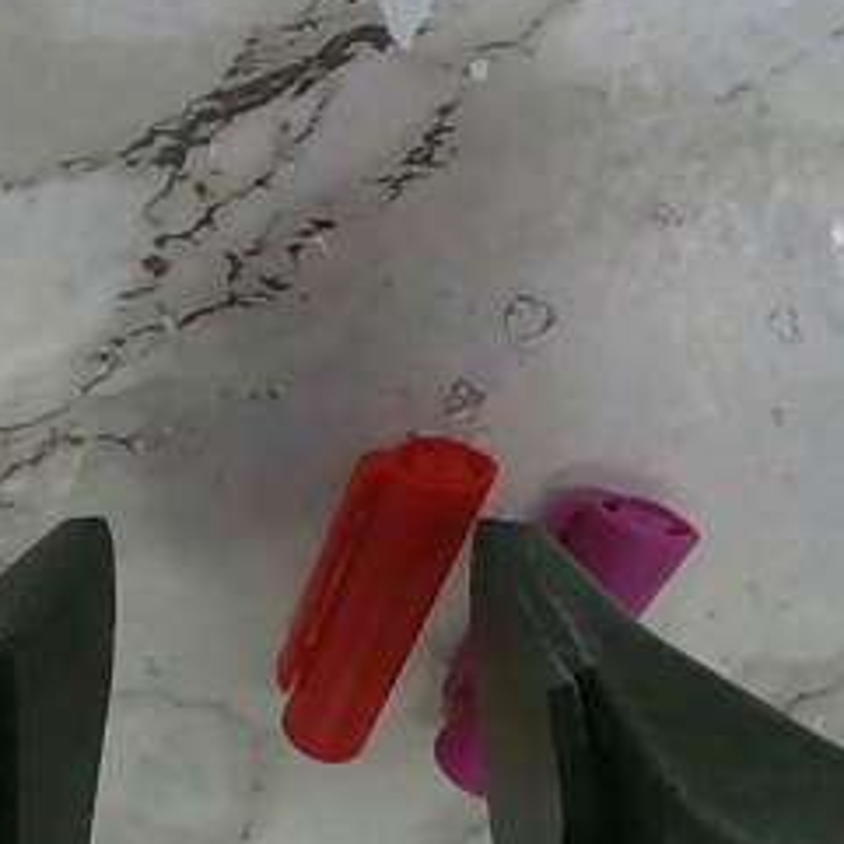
- measured depth of the magenta cap at (635, 544): 15.6 cm
- the red pen cap at (407, 509) max extent: 4.1 cm
- the red pen cap at (407, 509) aperture needed: 1.4 cm
- camera range to the red pen cap at (407, 509): 15.4 cm
